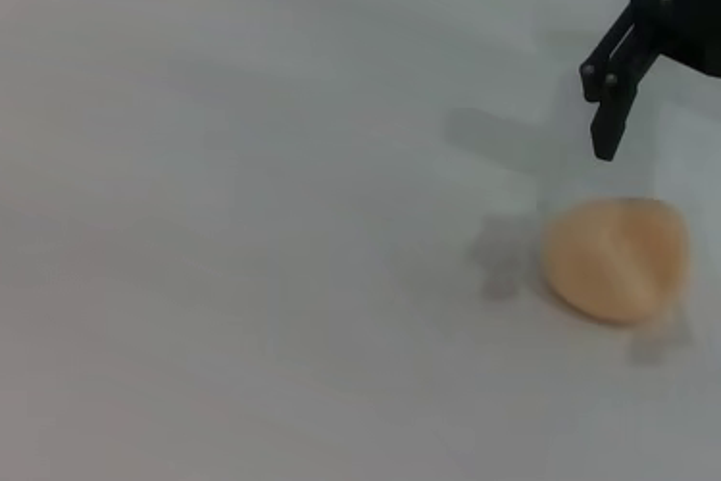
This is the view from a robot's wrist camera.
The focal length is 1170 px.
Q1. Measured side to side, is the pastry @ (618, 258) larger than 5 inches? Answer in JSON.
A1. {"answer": false}

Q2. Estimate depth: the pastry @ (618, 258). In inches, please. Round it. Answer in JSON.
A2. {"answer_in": 19}

